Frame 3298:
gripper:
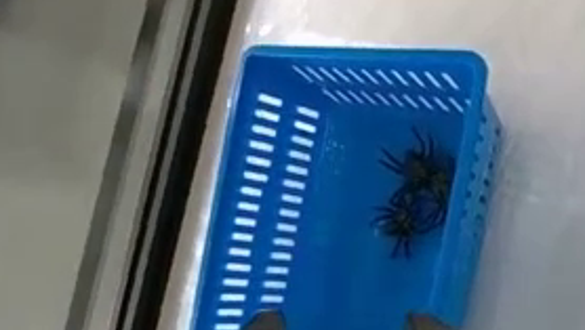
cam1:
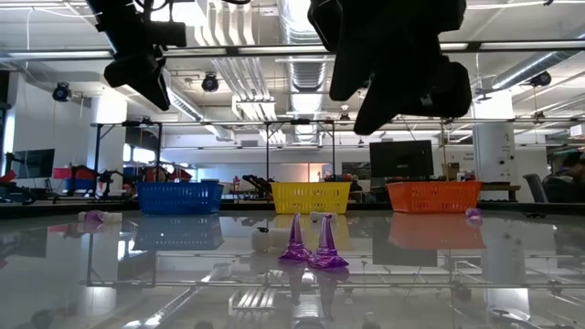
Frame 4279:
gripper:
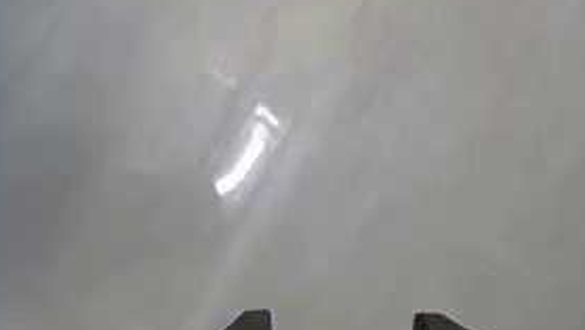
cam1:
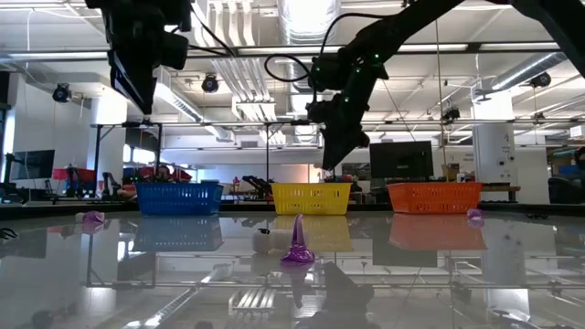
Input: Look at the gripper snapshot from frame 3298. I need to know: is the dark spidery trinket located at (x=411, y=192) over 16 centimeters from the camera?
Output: yes
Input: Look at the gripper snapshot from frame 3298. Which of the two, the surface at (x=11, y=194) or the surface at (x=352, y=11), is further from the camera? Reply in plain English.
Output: The surface at (x=11, y=194) is more distant.
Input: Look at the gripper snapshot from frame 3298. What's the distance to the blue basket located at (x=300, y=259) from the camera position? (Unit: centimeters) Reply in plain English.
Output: Depth: 32.9 centimeters.
